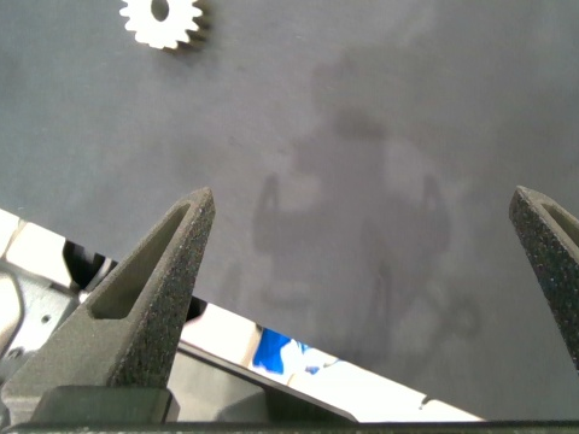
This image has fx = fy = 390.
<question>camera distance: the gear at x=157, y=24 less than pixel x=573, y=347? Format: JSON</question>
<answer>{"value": false}</answer>
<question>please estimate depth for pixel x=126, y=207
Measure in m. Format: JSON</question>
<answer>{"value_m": 0.279}</answer>
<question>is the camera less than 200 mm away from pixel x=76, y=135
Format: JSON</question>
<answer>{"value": false}</answer>
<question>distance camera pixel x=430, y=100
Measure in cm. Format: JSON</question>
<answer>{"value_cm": 23.6}</answer>
